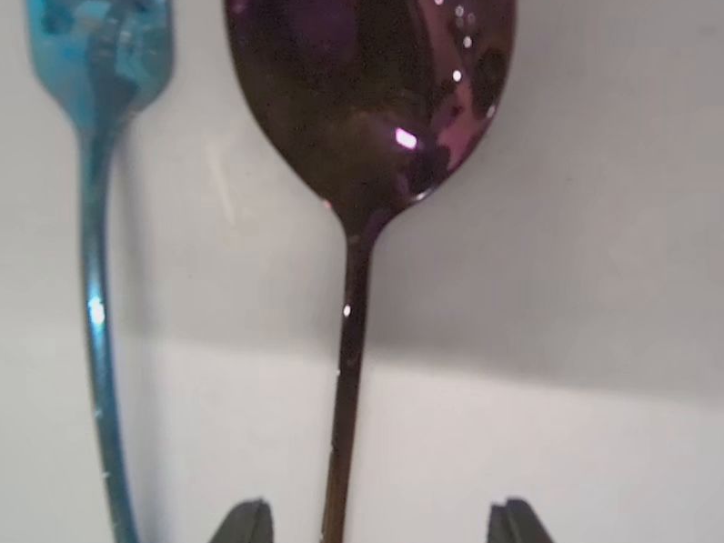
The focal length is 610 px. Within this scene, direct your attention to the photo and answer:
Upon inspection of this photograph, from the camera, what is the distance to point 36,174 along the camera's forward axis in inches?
4.26

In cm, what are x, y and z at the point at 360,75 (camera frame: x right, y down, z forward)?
(0.0, -2.5, 8.1)

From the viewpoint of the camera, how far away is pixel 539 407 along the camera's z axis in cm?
11.9

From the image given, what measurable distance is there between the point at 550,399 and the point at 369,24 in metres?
0.07

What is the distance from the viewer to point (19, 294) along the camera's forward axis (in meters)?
0.12

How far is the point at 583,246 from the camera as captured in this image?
4.01 inches

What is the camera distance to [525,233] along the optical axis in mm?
102

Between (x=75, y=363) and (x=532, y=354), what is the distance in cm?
8.9

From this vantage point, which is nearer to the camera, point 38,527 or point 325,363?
point 325,363

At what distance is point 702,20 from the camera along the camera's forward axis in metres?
0.08

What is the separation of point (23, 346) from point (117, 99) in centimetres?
5.6

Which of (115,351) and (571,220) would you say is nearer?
(571,220)

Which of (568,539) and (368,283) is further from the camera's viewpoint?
(568,539)

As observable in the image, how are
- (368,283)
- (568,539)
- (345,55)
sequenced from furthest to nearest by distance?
1. (568,539)
2. (368,283)
3. (345,55)

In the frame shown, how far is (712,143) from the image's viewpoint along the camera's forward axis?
9.0 centimetres

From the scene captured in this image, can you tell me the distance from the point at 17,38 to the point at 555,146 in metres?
0.09

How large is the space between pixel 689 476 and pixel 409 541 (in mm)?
59

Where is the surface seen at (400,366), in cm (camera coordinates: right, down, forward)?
(0.8, 1.6, 11.9)

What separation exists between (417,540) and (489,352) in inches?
1.92

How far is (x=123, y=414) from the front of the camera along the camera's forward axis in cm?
13.3

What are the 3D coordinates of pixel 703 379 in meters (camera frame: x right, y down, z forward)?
(0.062, 0.018, 0.111)

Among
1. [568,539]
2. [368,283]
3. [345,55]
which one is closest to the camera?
[345,55]

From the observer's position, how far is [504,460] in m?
0.13
